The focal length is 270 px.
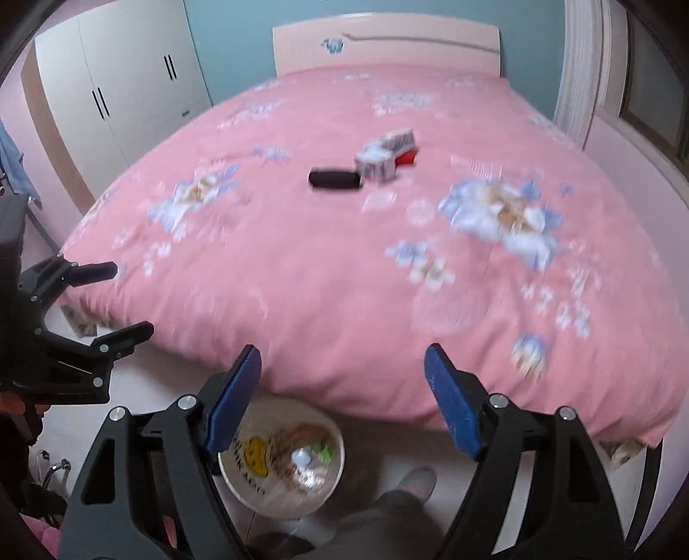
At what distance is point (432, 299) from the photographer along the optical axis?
0.25m

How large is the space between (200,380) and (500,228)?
3.055ft

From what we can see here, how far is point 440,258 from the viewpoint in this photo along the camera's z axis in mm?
281

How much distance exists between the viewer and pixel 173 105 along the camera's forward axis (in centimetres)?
162.3

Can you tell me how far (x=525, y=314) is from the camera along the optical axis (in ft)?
0.77

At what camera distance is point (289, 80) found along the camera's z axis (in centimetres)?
138.8

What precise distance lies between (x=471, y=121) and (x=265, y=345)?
2.572ft

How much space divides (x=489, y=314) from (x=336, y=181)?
12.23 inches

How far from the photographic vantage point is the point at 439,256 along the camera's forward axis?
0.28 meters

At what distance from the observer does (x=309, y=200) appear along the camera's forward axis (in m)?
0.41

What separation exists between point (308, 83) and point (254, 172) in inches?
45.47

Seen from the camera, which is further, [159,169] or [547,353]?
[159,169]

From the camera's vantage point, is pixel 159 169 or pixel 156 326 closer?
pixel 156 326

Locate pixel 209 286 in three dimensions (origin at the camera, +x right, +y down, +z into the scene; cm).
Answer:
(-15.7, 0.5, 28.7)

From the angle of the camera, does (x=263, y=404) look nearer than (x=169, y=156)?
Yes

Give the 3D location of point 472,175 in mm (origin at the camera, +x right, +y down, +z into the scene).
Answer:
(233, -191, 404)

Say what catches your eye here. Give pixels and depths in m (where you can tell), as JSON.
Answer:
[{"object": "pale headboard", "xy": [387, 40]}, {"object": "trash bin", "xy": [284, 460], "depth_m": 0.600}, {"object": "pink floral quilt", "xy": [301, 266], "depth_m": 0.291}, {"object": "white wardrobe", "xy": [124, 81]}]

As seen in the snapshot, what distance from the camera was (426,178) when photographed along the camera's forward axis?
1.332 feet
